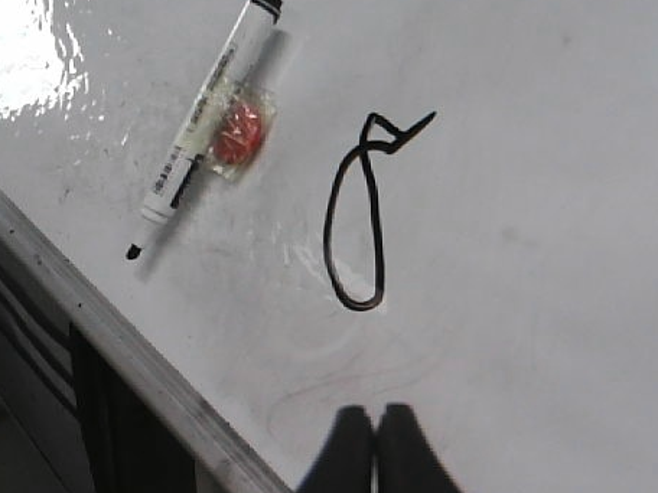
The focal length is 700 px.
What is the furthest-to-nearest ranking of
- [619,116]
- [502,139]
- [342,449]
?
1. [502,139]
2. [619,116]
3. [342,449]

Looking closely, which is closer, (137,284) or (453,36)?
(453,36)

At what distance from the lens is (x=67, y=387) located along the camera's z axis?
1.894ft

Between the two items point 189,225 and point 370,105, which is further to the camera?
point 189,225

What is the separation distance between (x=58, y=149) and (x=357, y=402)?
0.243 metres

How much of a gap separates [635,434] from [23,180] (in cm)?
35.3

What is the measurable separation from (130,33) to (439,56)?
196 mm

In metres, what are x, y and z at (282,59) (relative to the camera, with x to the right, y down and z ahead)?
(-0.022, -0.089, 0.343)

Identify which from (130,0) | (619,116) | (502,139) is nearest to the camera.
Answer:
(619,116)

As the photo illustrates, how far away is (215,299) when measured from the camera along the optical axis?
32.5cm

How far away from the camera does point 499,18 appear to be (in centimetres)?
28.5

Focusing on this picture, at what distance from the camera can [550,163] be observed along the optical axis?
257 millimetres

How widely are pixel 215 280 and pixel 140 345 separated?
4.9 centimetres

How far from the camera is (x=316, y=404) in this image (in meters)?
0.284

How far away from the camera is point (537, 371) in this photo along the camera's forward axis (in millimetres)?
240

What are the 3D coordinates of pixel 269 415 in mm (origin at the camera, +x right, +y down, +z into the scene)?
(-25, 70, 294)

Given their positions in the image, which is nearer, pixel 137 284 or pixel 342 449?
pixel 342 449

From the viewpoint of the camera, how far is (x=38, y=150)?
1.386 feet

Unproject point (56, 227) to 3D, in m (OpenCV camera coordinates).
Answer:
(-0.146, -0.010, 0.396)

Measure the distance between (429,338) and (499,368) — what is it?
0.030m

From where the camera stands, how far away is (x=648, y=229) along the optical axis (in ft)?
0.763

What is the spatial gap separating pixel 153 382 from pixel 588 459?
192 millimetres

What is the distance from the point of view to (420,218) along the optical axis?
0.280 m
